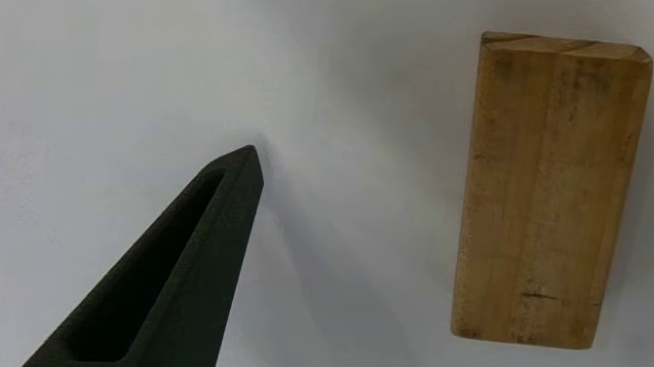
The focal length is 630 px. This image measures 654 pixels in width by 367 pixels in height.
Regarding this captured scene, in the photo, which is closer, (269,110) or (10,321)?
(269,110)

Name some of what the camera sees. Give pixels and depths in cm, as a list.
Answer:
- rectangular building block (551,191): 10.7 cm

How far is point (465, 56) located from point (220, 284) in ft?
0.20

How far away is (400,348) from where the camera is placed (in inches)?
5.65

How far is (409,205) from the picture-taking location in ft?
0.43

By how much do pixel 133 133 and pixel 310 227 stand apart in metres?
0.04

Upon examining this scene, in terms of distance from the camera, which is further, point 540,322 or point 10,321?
point 10,321

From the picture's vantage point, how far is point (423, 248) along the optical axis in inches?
5.27

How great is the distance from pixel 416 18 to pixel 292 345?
3.09 inches

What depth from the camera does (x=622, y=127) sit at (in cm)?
10.0

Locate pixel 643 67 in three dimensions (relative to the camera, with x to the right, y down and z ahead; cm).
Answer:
(5.2, -1.9, 9.6)

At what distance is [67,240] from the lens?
0.489ft

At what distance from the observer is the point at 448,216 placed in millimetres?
130

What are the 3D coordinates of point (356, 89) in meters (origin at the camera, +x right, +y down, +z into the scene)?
(0.006, -0.018, 0.125)

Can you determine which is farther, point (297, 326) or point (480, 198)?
point (297, 326)

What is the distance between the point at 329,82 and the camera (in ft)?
0.41

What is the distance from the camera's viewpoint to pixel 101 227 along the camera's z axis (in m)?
0.15

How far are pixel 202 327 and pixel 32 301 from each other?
72mm
